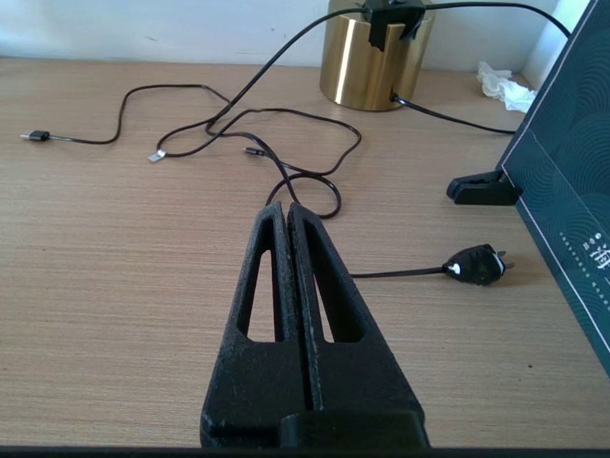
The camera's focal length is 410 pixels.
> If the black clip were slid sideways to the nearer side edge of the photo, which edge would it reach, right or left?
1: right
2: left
1
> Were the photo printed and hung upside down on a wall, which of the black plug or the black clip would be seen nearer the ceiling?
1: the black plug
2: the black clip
1
